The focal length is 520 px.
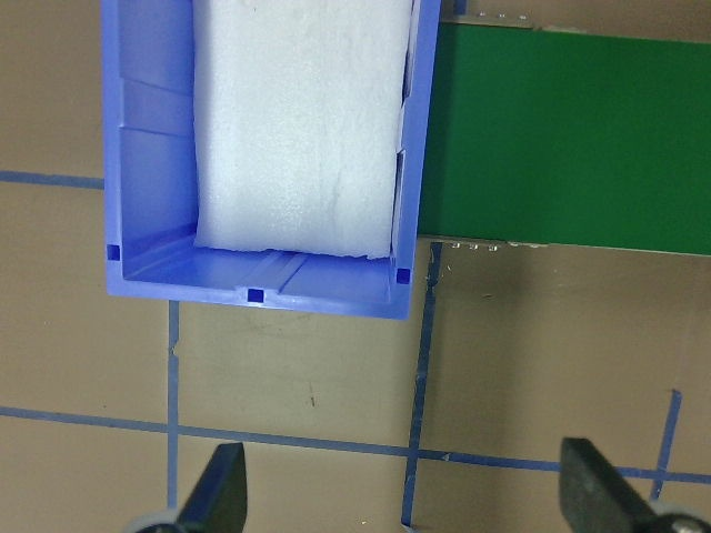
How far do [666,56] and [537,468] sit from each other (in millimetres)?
376

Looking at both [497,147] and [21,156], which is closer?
[497,147]

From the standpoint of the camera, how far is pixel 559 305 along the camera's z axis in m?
0.470

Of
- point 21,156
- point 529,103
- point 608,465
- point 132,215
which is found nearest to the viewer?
point 608,465

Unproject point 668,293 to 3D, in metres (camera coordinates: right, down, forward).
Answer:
(0.279, 0.023, 0.463)

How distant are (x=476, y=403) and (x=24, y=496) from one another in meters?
0.480

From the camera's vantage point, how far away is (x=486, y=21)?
14.15 inches

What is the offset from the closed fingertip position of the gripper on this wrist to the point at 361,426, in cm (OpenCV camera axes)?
(-0.9, 9.8, 34.4)

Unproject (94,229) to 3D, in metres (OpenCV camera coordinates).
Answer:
(-0.243, -0.036, 0.475)

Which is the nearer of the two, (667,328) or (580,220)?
(580,220)

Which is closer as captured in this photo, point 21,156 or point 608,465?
point 608,465

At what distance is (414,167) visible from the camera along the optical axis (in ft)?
1.034

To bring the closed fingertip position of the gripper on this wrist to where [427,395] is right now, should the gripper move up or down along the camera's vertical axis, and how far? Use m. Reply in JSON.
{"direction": "down", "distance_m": 0.065}

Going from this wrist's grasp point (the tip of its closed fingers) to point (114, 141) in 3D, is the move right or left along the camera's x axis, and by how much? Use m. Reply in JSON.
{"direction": "left", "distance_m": 0.164}

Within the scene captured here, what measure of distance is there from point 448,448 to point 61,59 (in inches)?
19.72

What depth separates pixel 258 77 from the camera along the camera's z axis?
41.0 centimetres

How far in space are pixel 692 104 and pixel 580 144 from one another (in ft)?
0.267

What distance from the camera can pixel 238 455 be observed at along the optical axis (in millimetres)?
138

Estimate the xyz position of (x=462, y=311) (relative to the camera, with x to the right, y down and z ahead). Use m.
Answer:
(0.096, 0.040, 0.475)

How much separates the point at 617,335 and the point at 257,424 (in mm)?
352

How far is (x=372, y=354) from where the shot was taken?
488mm

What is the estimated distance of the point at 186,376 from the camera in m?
0.502

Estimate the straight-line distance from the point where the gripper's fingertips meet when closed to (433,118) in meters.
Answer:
0.273

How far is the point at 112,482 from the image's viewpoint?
1.742 ft

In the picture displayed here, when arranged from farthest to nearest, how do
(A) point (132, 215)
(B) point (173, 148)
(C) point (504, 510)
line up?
(C) point (504, 510) > (B) point (173, 148) > (A) point (132, 215)

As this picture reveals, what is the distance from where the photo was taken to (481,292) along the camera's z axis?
47.1 cm

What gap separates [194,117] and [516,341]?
343 mm
